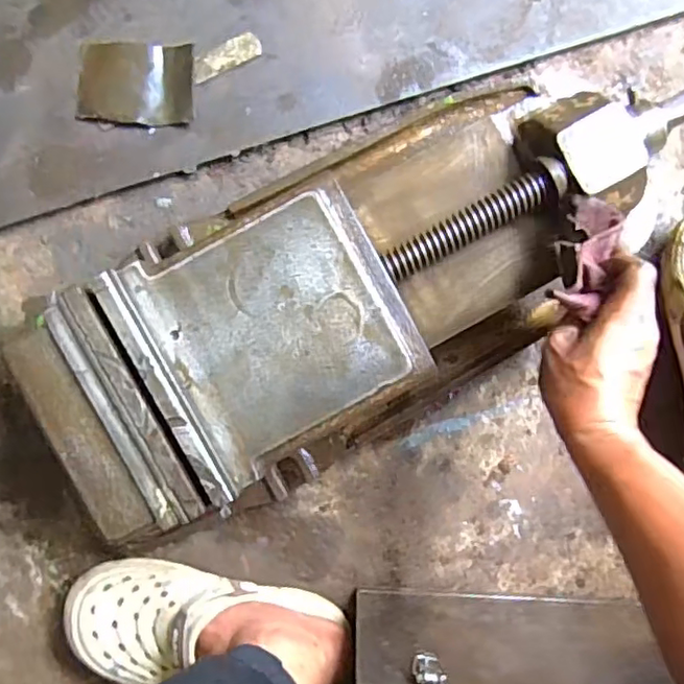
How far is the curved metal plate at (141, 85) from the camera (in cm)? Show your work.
Opposite edges: (77, 86), (193, 86)
Real size ≈ 10.9 cm
Size in pixels = 193 − 77 = 116 px
Focal length ≈ 630 px
Distance = focal length × real size / size in pixels = 630 × 10.9 / 116 = 59.2 cm
